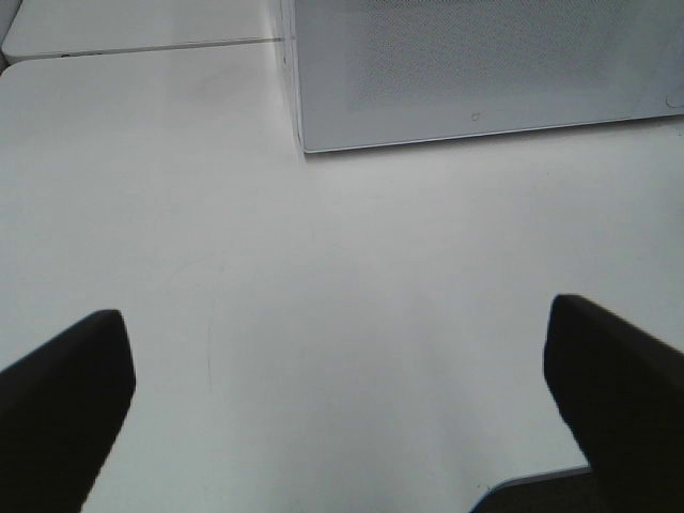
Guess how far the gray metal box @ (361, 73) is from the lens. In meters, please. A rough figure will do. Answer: 0.46 m
